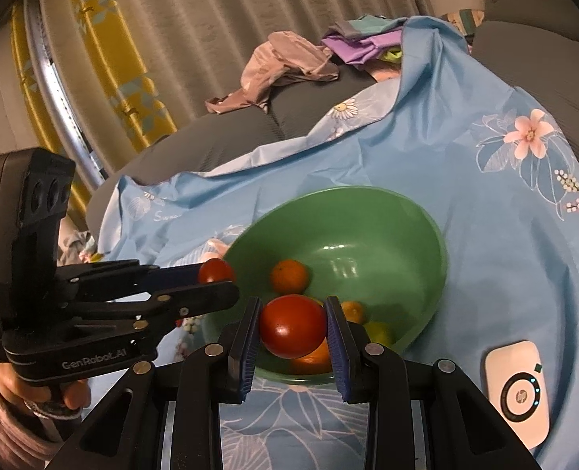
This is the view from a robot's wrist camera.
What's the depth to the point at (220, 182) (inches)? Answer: Somewhere near 23.4 in.
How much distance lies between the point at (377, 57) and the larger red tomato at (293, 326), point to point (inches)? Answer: That's roughly 23.3 in.
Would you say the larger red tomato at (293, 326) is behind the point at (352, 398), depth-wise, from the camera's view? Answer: Yes
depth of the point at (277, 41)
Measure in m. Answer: Somewhere near 0.471 m.
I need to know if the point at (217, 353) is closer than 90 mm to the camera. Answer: Yes
